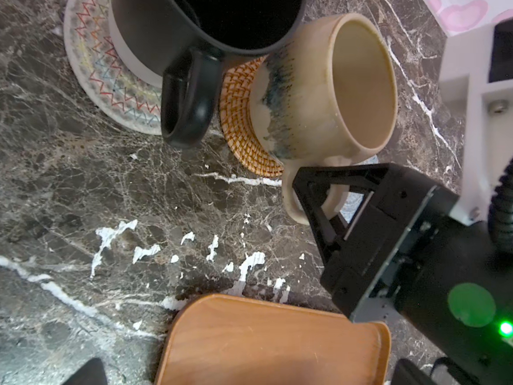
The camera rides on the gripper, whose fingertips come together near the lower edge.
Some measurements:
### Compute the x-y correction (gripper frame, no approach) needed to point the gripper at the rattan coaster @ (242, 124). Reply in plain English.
For the TCP to aim directly at the rattan coaster @ (242, 124), the required in-plane correction is 0.000 m to the left and 0.031 m up.

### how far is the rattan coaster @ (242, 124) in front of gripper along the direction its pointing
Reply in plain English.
Along where the gripper points, the separation between its tips and the rattan coaster @ (242, 124) is 0.195 m.

